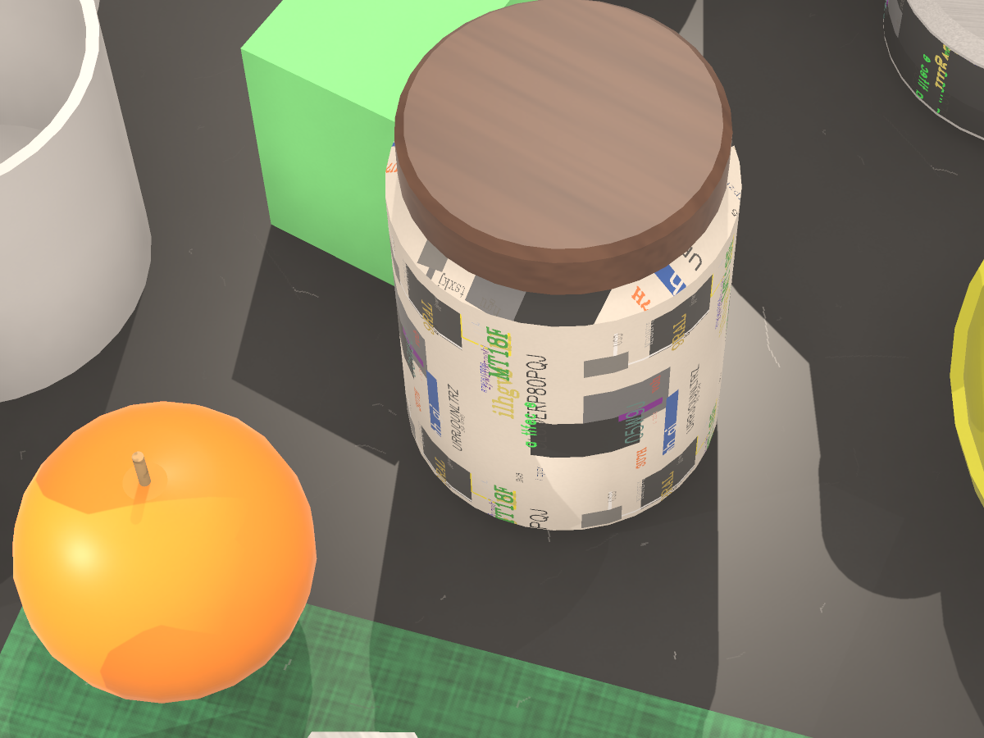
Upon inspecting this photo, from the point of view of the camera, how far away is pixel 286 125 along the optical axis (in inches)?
22.25

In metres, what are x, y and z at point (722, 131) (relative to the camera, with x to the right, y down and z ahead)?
(0.047, -0.048, 0.479)

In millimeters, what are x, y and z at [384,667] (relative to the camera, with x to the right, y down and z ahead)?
(-25, 68, 537)

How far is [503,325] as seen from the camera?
482mm

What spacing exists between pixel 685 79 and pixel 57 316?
0.170 m

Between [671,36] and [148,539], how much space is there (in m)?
0.152

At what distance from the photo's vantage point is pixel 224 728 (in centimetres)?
53.0

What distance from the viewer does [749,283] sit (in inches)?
23.38

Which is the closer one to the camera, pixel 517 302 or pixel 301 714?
pixel 517 302

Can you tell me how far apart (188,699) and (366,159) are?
0.134 metres

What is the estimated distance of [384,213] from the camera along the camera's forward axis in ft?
1.873

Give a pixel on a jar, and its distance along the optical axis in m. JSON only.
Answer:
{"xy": [562, 259], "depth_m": 0.465}

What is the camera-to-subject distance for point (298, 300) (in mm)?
594

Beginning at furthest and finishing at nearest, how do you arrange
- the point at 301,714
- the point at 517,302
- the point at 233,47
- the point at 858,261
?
the point at 233,47 → the point at 858,261 → the point at 301,714 → the point at 517,302

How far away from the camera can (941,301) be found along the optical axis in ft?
1.933

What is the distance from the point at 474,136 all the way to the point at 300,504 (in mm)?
92

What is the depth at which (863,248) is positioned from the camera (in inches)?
23.57

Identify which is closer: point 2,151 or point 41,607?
point 41,607
